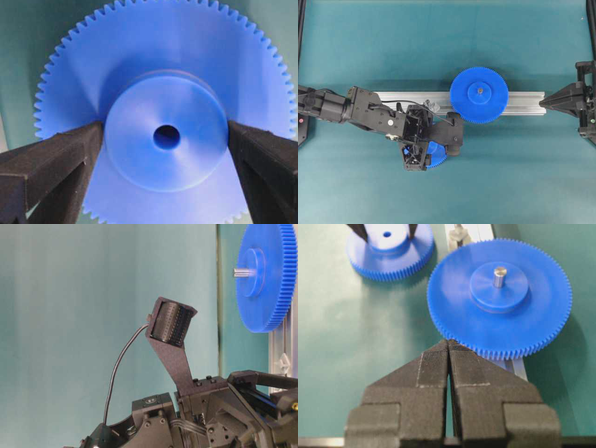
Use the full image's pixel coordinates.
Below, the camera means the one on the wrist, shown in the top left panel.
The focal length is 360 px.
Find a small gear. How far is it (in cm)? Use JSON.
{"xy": [164, 118], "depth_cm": 15.7}
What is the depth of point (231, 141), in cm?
15.6
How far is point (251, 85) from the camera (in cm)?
16.3
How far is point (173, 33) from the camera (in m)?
0.155
